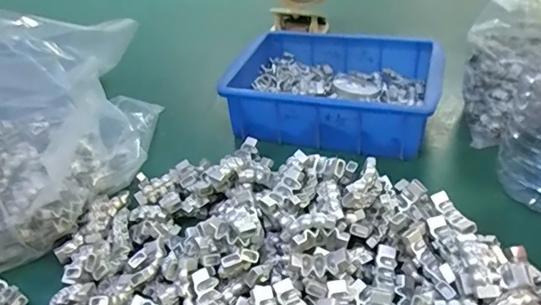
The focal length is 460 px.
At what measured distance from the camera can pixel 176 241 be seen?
0.43 metres

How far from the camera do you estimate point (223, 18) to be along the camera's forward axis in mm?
1328

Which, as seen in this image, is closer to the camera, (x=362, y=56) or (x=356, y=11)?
(x=362, y=56)

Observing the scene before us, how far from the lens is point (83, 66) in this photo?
0.46m

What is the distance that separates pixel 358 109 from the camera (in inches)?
19.43

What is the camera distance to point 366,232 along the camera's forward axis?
39.2 cm

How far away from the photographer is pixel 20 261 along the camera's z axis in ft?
1.40

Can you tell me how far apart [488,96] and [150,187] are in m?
0.39

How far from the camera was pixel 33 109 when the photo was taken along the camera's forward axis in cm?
52.8

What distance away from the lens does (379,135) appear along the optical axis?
50.2cm

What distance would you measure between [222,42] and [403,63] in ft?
2.68

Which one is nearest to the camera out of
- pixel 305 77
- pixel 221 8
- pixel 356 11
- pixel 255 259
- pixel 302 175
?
pixel 255 259

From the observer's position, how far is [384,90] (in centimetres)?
58.9

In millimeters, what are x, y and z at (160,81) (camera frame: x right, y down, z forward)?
(-348, -225, 1460)

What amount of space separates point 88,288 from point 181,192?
0.466 feet

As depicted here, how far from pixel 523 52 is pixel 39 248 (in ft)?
1.77

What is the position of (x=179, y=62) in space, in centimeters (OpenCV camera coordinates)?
(-28.2, -28.0, 143.3)

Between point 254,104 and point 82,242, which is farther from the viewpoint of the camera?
point 254,104

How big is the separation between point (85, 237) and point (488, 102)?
45.4cm

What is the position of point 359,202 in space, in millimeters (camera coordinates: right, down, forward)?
(75, 42, 390)

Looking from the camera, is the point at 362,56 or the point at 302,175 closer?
the point at 302,175

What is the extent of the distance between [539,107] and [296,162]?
272 mm

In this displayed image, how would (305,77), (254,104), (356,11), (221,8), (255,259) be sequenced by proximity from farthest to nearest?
(221,8) > (356,11) > (305,77) > (254,104) > (255,259)
